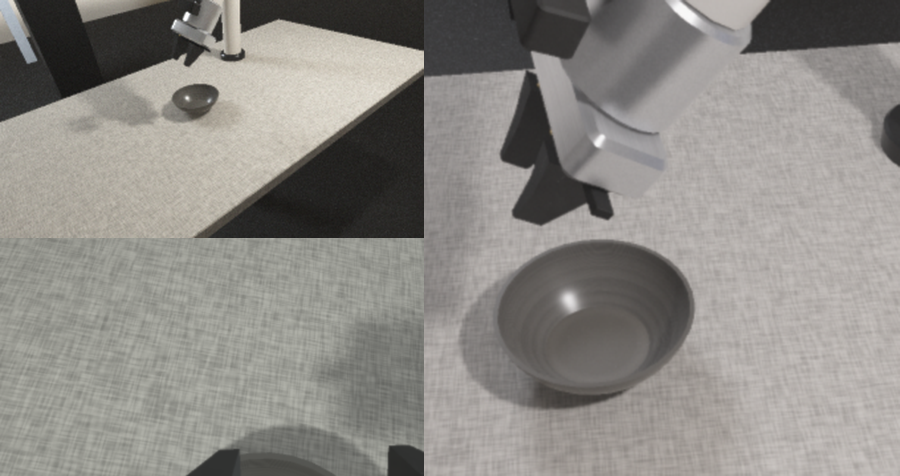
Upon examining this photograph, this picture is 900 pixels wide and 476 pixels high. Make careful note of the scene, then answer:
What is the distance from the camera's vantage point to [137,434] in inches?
10.13

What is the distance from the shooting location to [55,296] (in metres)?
0.291

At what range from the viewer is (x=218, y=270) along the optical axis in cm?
30.6

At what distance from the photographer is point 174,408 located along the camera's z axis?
0.264 m

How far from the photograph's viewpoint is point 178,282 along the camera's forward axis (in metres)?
0.300

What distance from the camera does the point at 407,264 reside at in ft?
1.040

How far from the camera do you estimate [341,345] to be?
28.6 cm

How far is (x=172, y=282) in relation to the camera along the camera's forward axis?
300mm

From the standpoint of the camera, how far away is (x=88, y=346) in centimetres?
27.8
